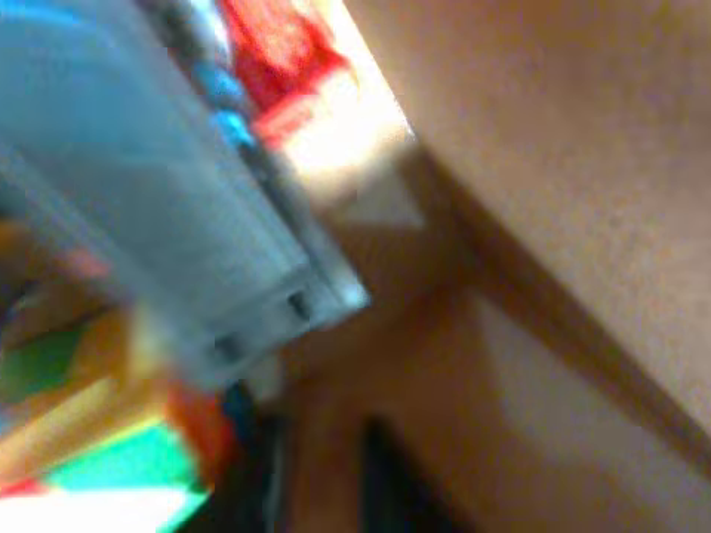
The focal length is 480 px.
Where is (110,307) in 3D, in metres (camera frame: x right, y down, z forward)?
(-0.063, 0.010, 0.118)

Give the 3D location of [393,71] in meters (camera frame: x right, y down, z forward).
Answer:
(0.008, -0.043, 0.106)

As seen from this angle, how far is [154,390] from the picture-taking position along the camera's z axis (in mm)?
85

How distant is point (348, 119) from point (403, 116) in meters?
0.014

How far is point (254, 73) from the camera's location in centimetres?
10.4

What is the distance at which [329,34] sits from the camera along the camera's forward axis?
0.105 metres

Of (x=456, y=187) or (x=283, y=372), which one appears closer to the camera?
(x=456, y=187)

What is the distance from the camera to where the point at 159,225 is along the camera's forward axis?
63 millimetres

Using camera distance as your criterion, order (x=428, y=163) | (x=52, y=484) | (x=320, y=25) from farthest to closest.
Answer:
1. (x=428, y=163)
2. (x=320, y=25)
3. (x=52, y=484)

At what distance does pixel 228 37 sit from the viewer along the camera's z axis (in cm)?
9.9

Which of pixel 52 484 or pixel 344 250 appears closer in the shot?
pixel 52 484

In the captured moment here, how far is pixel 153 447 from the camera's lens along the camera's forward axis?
0.261 ft

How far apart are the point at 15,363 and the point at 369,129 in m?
0.102

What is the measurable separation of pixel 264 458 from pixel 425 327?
0.069 metres

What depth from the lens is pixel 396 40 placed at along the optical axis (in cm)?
9.5

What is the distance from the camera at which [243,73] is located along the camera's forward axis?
10.3 cm

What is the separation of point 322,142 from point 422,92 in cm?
2.7
